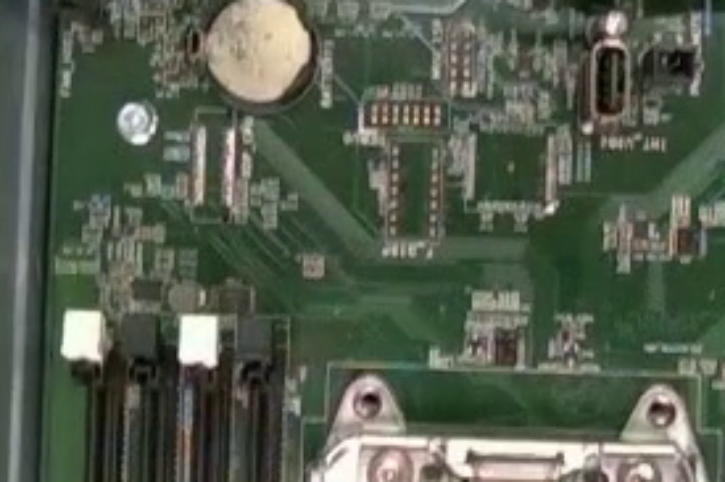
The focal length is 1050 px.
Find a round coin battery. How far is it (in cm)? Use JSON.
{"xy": [257, 51], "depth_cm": 19.6}
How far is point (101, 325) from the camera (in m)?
0.184
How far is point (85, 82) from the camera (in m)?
0.202
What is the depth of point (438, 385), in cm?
20.1
